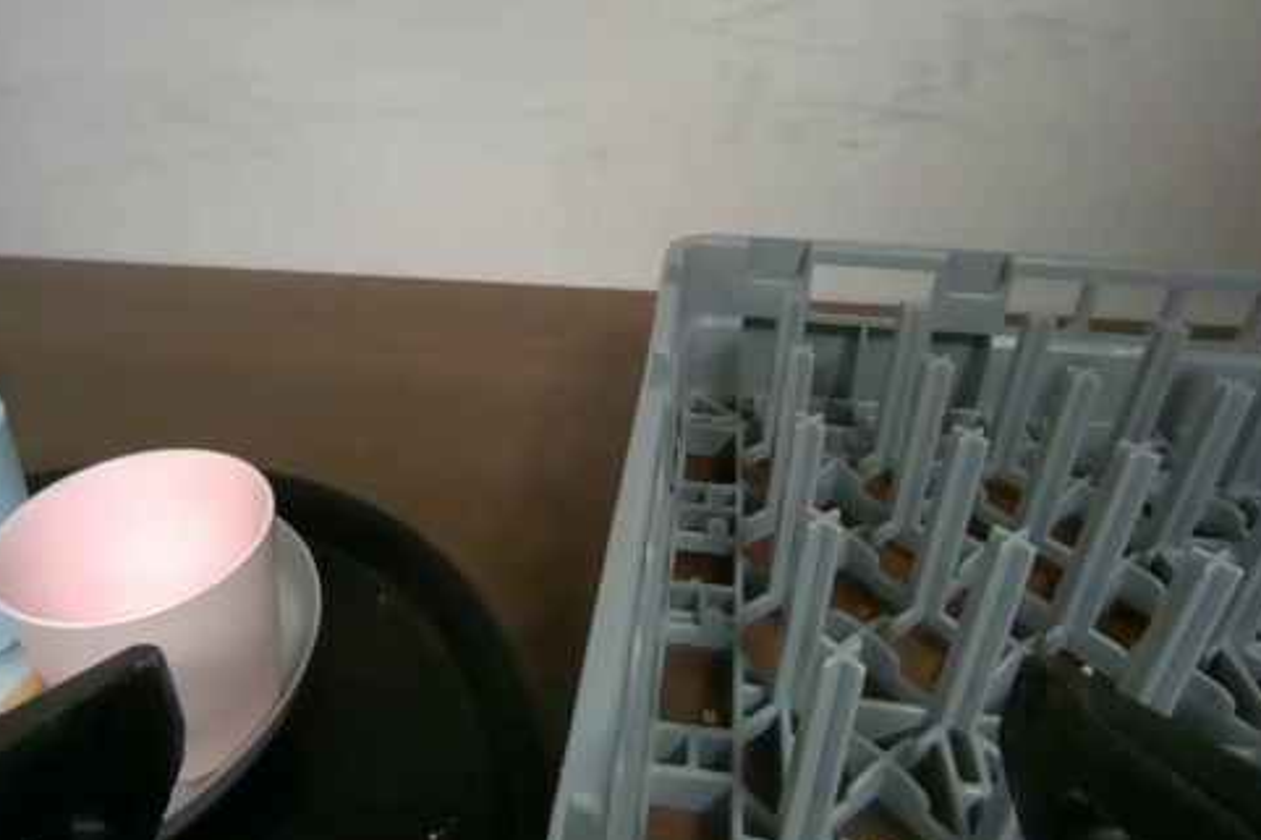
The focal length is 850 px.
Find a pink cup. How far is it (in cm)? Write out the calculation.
Pixel: (129, 563)
Opposite edges: (39, 495), (281, 669)
Apparent span = √((281 - 39)² + (669 - 495)²) = 298 px
Real span ≈ 9.0 cm
Depth = focal length × real span / apparent span = 850 × 9.0 / 298 = 25.7 cm
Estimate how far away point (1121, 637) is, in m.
0.31
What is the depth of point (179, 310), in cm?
59.5
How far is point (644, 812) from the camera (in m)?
0.24
